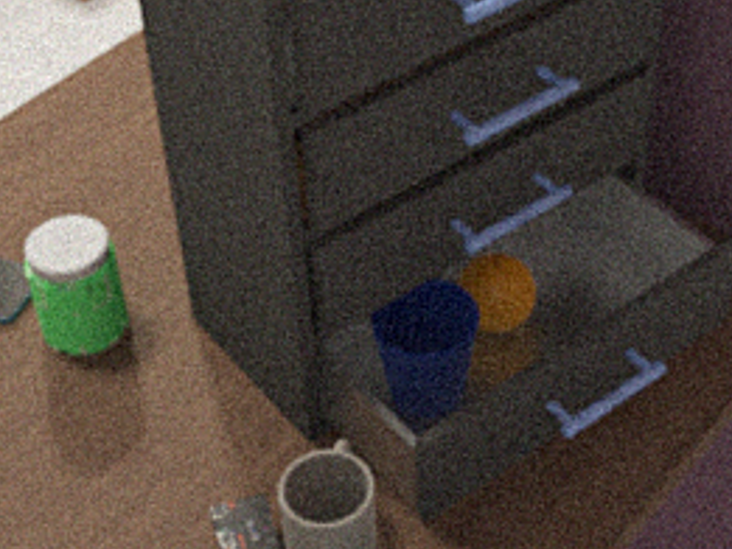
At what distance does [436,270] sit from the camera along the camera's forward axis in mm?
1297

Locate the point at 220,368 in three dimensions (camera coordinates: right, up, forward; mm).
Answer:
(-131, -84, 1415)

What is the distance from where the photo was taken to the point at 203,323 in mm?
1440

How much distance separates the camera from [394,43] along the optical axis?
1102mm

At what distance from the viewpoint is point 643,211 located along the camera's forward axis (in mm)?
1418

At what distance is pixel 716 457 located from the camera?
173.2cm

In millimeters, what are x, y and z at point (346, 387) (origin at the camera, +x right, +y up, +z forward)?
(-16, -93, 1280)

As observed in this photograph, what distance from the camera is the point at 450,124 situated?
1196mm

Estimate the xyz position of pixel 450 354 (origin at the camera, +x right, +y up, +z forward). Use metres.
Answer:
(0.069, -0.065, 1.270)

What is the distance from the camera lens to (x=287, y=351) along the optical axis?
128.9cm

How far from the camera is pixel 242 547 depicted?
1.23 metres

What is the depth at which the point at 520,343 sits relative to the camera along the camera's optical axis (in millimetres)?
1397
